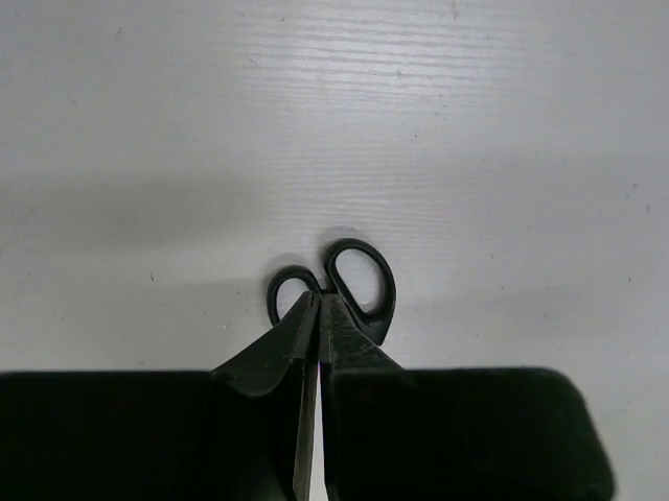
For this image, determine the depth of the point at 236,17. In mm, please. 165
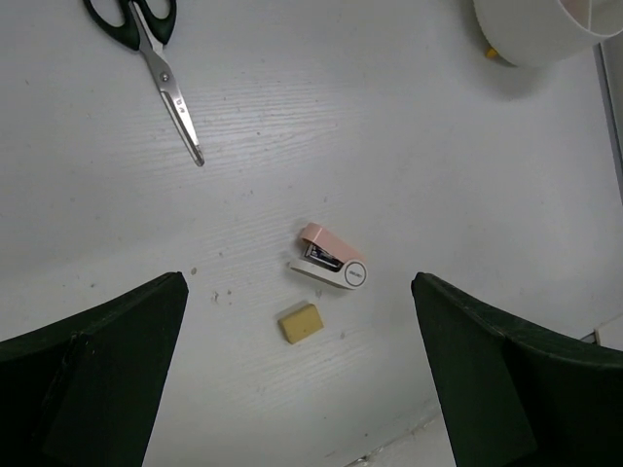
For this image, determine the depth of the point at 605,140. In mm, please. 510
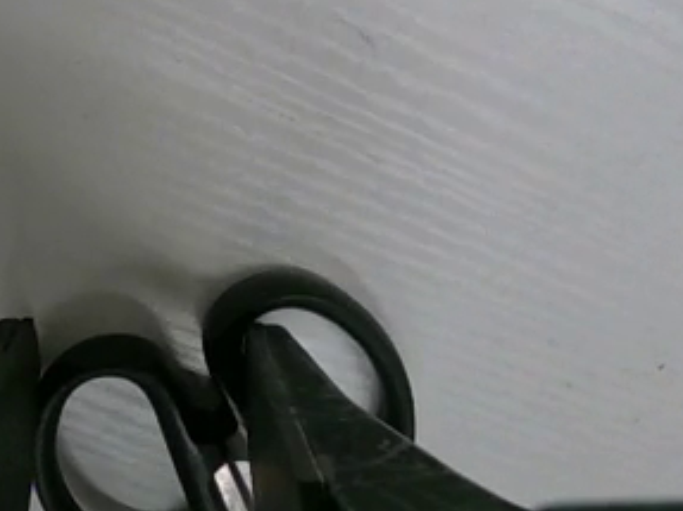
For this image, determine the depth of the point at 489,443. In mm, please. 173
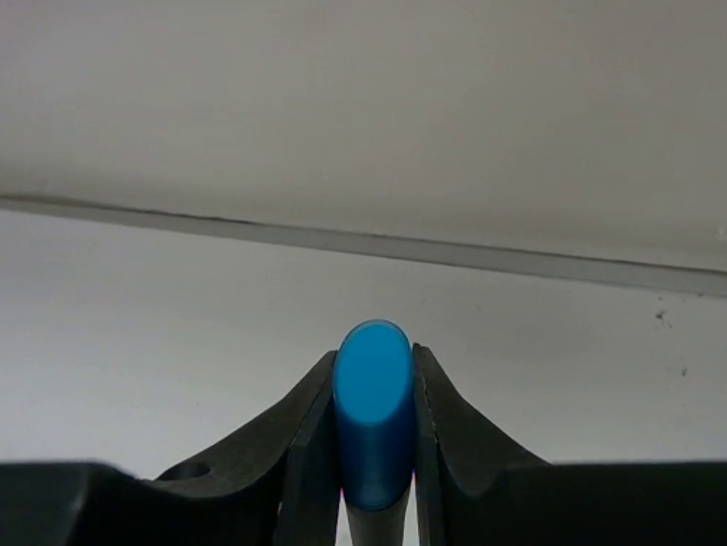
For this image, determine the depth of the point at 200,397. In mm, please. 456
